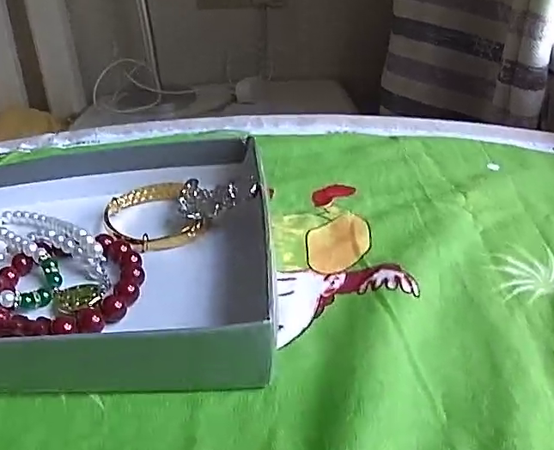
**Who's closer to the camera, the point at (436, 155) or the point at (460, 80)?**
point at (436, 155)

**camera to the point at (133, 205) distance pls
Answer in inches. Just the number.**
12.1

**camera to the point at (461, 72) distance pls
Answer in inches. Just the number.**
28.7

